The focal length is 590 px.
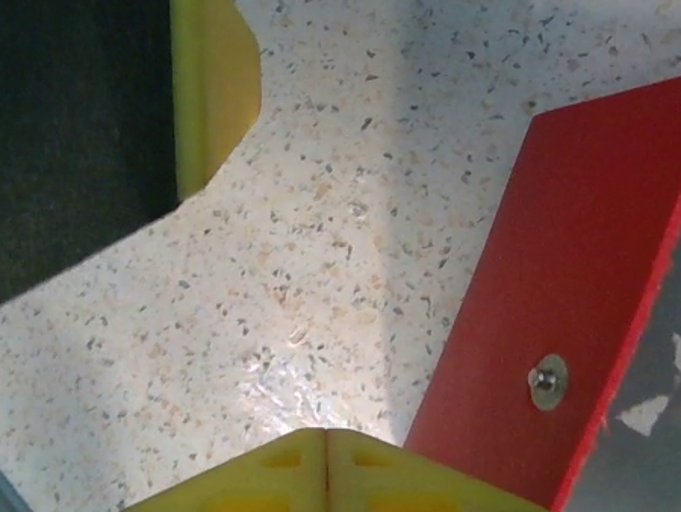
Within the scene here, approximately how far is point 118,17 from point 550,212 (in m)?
0.088

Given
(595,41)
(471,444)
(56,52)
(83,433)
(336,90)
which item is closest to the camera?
(56,52)

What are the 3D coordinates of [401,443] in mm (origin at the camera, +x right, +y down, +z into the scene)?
(17, 52, 168)

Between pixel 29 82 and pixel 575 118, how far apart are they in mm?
105

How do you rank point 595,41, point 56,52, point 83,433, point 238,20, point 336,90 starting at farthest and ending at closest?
point 83,433 → point 336,90 → point 595,41 → point 238,20 → point 56,52

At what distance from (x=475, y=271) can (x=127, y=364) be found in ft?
0.417

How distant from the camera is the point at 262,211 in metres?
0.192

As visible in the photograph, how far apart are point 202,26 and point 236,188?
0.120 m

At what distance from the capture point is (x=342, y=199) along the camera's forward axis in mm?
181

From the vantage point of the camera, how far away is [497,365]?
118 mm

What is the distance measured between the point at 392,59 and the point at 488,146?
0.041 m

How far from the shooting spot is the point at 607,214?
0.319 ft

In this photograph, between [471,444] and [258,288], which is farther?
[258,288]

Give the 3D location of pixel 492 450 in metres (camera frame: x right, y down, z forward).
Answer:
(0.027, 0.034, 0.105)

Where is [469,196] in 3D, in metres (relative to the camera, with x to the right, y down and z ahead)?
(0.036, -0.017, 0.166)

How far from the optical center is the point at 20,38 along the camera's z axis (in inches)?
2.51

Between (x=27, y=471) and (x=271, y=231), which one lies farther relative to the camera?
(x=27, y=471)

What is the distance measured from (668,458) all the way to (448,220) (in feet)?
0.254

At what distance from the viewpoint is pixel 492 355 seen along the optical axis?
0.404 feet

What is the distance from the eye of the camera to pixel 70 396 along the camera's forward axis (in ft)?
0.718

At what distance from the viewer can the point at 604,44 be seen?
0.508 ft

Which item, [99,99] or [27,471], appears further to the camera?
[27,471]

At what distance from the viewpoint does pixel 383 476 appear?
2.96 inches
